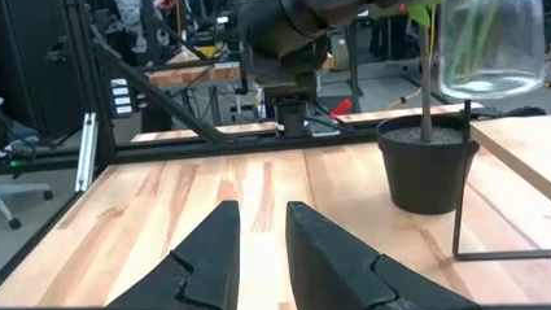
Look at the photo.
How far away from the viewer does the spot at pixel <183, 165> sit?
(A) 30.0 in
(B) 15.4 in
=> A
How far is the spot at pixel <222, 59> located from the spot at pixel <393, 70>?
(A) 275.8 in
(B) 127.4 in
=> B
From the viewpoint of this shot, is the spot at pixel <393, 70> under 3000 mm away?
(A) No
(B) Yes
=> A
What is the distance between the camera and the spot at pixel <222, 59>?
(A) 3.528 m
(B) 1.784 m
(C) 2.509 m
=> B
